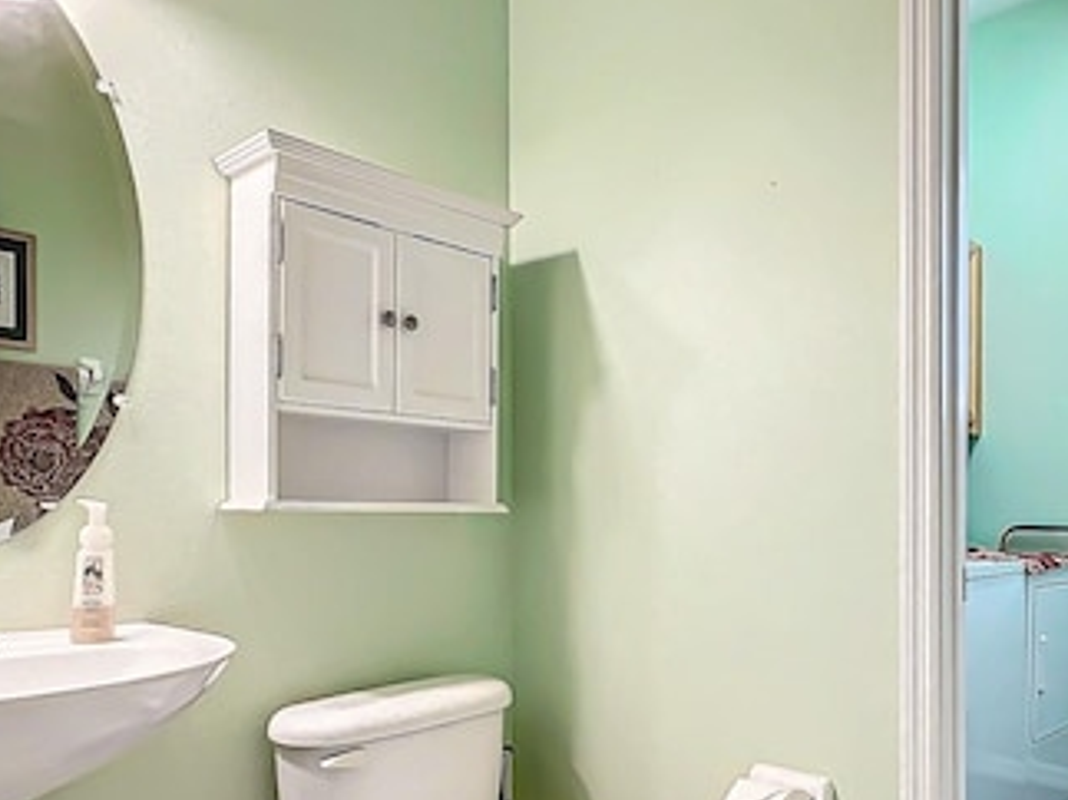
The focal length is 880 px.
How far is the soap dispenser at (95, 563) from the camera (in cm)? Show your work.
Edge pixels: (92, 499), (92, 642)
Real size ≈ 20.8 cm
Size in the image = 642 - 499 = 143 px
Distance from the camera = focal length * real size / size in the image = 880 * 20.8 / 143 = 128.0 cm
